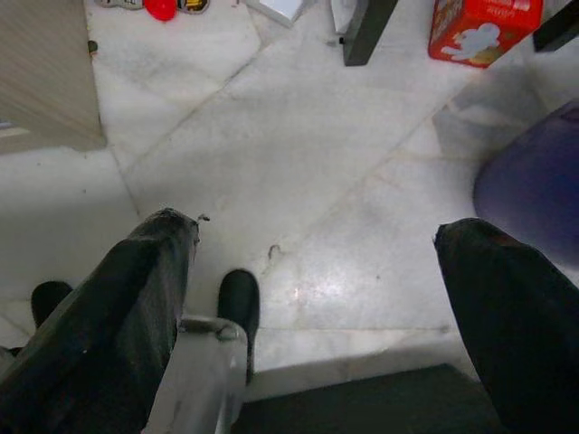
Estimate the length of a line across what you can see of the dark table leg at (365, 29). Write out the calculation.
Physical size ~ 5.5 cm
Opposite edges: (349, 22), (380, 37)
Size in pixels = sqrt((380 - 349)**2 + (37 - 22)**2) = 34 px
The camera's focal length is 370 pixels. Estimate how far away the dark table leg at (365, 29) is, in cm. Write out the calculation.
Distance from the camera = focal length * physical size / size in pixels = 370 * 5.5 / 34 = 59.9 cm
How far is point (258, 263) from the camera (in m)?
0.64
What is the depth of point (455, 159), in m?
0.67
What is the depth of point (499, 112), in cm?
67.7
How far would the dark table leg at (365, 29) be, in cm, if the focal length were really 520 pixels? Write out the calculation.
Distance from the camera = focal length * physical size / size in pixels = 520 * 5.5 / 34 = 84.1 cm
